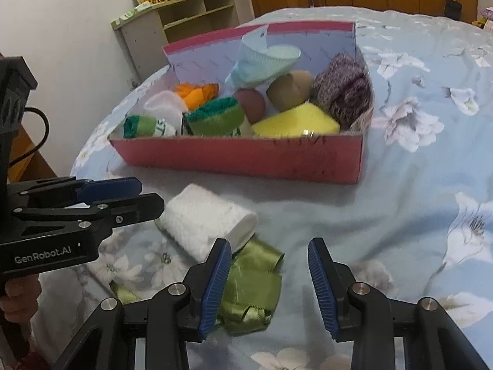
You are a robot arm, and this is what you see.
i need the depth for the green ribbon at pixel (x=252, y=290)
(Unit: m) ~0.135 meters
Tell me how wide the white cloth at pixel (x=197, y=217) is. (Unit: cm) ~4.6 centimeters
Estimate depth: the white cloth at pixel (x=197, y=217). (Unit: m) ~0.157 meters
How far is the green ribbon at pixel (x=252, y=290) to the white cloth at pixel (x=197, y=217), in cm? ~6.2 centimeters
